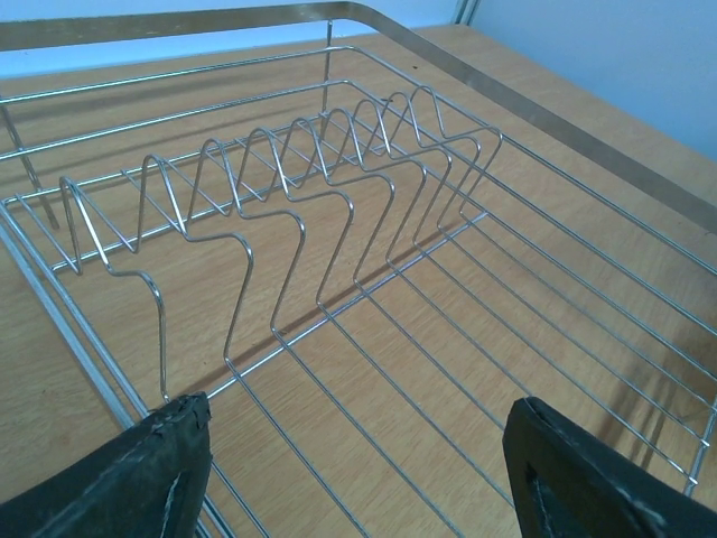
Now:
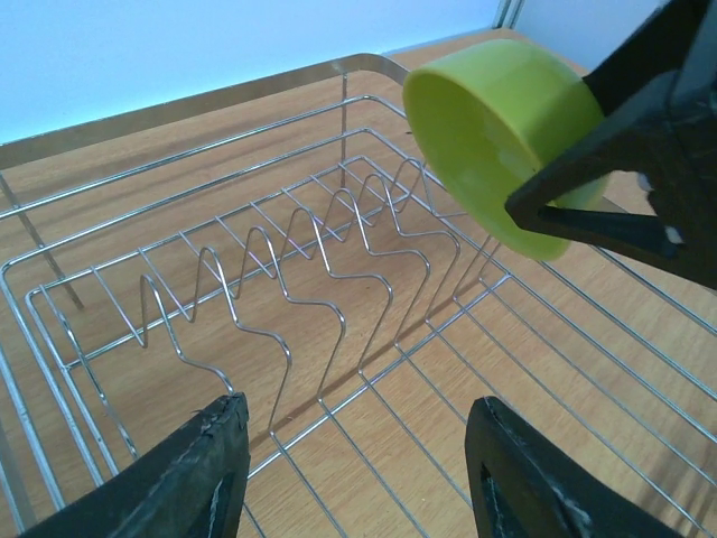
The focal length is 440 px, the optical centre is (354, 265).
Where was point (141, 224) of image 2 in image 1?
[119, 156]
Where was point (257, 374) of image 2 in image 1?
[248, 291]
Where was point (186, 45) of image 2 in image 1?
out of view
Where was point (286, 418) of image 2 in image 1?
[280, 332]
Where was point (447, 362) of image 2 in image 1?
[437, 284]
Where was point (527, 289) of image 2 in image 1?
[507, 226]
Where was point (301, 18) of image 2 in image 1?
out of view
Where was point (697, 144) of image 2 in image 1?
moved
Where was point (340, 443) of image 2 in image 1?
[336, 352]
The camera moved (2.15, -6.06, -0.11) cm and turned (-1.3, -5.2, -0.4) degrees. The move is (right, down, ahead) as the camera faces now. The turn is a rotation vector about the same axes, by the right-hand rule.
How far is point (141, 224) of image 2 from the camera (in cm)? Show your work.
In image 1: (119, 156)
Lens distortion: small
Without the rotation = (119, 156) rotated by (1.3, 5.2, 0.4) degrees = (168, 149)
Shift in y = 149 - 224 = -75 px
Pixels from centre = 149 - 265 = -116 px
Depth = (focal length · move down - pixels from centre · move ahead) / shift = (440 · (-6.06) - (-116) · (-0.11)) / (-75) = (-2666.4 - 12.76) / (-75) = -2679.16 / (-75) = 35.7 cm
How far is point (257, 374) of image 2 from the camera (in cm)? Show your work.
In image 1: (248, 291)
Lens distortion: small
Without the rotation = (248, 291) rotated by (1.3, 5.2, 0.4) degrees = (289, 280)
Shift in y = 280 - 374 = -94 px
Pixels from centre = 280 - 265 = 15 px
Depth = (focal length · move down - pixels from centre · move ahead) / shift = (440 · (-6.06) - 15 · (-0.11)) / (-94) = (-2666.4 - (-1.65)) / (-94) = -2664.75 / (-94) = 28.3 cm
